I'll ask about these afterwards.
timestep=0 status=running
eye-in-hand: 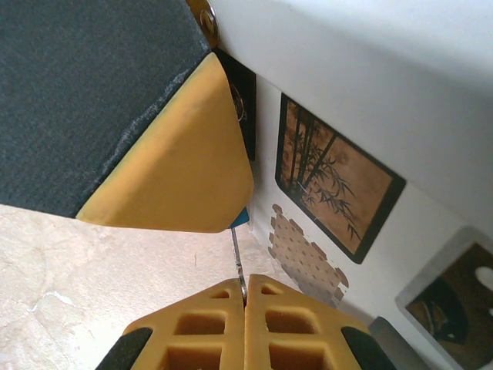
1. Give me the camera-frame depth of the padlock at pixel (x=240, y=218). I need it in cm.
8.3 centimetres
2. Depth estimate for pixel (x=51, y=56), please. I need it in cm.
4.5 centimetres
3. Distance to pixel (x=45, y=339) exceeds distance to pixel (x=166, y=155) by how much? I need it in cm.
12.1 centimetres
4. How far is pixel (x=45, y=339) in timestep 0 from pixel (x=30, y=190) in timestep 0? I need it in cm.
17.6 centimetres
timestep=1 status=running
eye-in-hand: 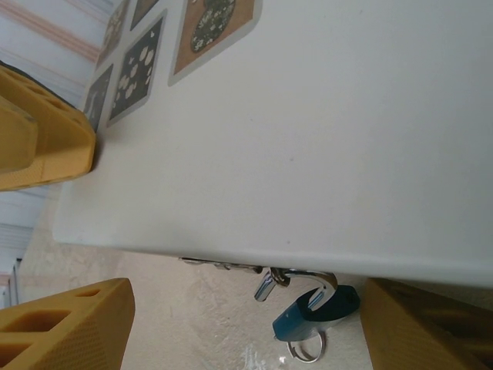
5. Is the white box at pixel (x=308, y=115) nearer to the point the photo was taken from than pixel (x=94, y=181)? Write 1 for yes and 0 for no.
1
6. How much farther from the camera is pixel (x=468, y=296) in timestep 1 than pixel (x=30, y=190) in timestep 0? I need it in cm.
4.5 centimetres
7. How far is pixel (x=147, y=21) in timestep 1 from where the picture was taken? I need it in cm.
12.1 centimetres
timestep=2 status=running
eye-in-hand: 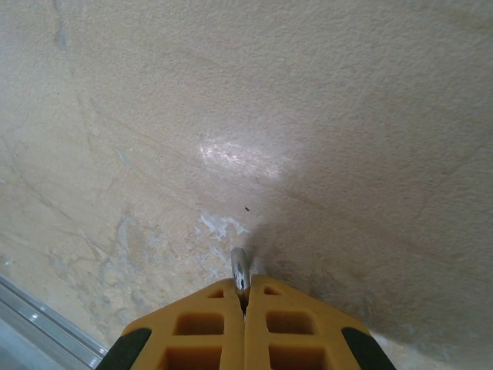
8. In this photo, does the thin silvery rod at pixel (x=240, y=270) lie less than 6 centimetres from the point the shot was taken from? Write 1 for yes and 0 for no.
0
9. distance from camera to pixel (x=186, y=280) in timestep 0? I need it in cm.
17.5 centimetres
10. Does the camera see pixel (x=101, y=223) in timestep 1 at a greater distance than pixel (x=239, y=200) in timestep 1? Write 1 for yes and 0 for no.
1
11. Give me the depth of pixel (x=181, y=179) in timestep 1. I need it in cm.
7.1 centimetres
